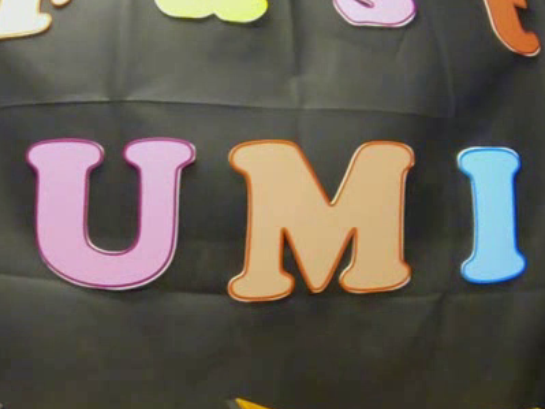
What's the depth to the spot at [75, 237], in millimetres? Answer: Around 671 mm
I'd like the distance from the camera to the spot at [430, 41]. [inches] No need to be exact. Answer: Around 31 in
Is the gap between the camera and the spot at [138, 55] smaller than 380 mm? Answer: No
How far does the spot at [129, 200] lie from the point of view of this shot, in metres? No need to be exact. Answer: Around 0.69 m
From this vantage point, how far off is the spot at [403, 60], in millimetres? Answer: Around 772 mm
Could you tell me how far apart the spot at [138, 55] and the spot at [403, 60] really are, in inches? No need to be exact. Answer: Around 20 in
